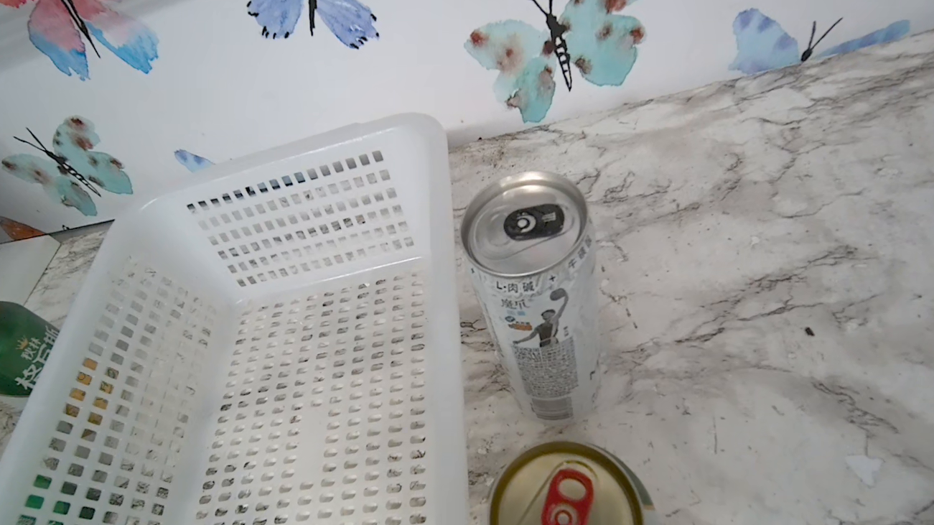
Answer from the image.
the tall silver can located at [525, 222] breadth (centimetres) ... 5.0
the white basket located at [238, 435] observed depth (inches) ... 14.1
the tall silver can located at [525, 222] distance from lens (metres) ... 0.201
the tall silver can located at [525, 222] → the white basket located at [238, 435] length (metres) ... 0.270
